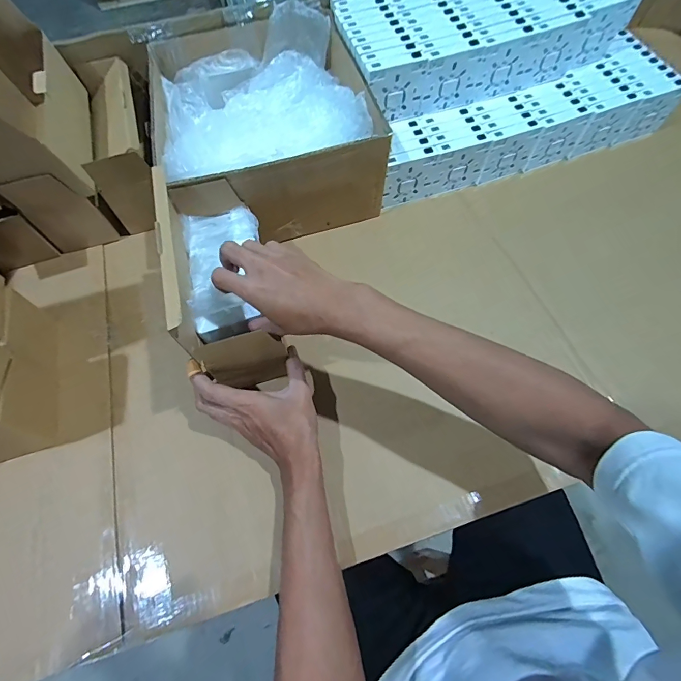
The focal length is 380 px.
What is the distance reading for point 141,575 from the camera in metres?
0.41

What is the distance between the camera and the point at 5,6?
17.84 inches

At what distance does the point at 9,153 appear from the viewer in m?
0.42

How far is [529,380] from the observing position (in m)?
0.32

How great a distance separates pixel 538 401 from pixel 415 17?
1.943 feet

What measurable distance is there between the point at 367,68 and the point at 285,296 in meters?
0.38

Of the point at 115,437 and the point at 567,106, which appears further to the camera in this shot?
the point at 567,106

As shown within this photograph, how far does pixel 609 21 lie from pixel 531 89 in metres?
0.14

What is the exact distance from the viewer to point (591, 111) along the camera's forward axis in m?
0.60

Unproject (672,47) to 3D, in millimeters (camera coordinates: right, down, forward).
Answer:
(733, -652, 849)

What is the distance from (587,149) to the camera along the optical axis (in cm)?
67.8

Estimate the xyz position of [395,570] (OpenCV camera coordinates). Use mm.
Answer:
(76, 320, 555)

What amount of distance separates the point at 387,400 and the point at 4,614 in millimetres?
464

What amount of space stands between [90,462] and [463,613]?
1.541ft

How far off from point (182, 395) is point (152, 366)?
0.06 m

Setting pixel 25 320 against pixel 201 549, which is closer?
pixel 201 549

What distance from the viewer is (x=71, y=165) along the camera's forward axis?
1.527ft

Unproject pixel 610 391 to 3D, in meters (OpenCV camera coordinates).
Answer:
(0.339, 0.062, 0.504)

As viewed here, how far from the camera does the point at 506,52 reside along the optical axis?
549mm

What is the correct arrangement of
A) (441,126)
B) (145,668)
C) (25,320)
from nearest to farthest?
(25,320) → (441,126) → (145,668)

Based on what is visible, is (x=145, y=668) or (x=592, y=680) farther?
(x=145, y=668)

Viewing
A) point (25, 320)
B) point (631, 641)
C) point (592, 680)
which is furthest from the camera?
point (25, 320)

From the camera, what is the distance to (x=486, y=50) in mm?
535
